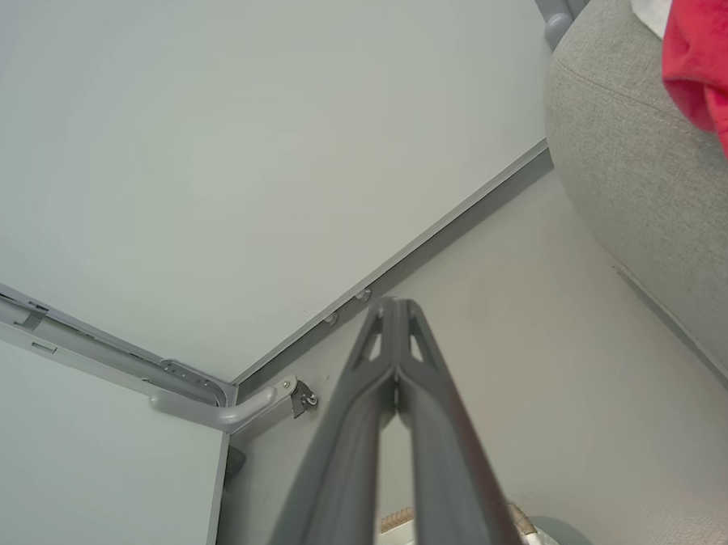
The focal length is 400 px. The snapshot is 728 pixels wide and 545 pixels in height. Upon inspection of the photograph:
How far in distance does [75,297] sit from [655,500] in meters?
0.928

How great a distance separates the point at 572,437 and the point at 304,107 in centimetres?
56.9

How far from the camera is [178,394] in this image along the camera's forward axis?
853mm

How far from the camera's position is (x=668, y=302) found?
31.4 cm

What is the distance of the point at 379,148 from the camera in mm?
641

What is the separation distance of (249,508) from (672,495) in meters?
0.721

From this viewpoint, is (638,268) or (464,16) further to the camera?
(464,16)

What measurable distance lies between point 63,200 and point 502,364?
721mm

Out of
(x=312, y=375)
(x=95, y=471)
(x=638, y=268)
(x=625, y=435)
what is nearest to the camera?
(x=638, y=268)

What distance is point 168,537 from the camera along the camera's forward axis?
0.639 m

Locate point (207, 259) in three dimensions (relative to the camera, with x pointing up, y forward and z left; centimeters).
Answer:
(2.2, 73.3, 28.4)

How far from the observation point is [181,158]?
2.019 ft

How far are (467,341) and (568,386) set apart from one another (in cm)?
17.8

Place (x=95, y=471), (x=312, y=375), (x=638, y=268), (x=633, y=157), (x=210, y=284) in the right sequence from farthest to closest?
(x=312, y=375)
(x=210, y=284)
(x=95, y=471)
(x=638, y=268)
(x=633, y=157)

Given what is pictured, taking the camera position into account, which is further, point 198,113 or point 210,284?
point 210,284

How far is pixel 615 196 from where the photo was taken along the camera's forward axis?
0.288 metres

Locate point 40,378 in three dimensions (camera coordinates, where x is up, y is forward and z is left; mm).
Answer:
(-172, 642, 521)

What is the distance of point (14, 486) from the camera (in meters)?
0.536

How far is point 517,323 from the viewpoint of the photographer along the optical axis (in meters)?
0.595

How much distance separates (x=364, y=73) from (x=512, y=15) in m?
0.221

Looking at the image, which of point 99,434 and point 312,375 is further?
point 312,375

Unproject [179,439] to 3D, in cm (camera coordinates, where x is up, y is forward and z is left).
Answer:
(-31.7, 75.5, 34.9)

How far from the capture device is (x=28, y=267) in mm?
693
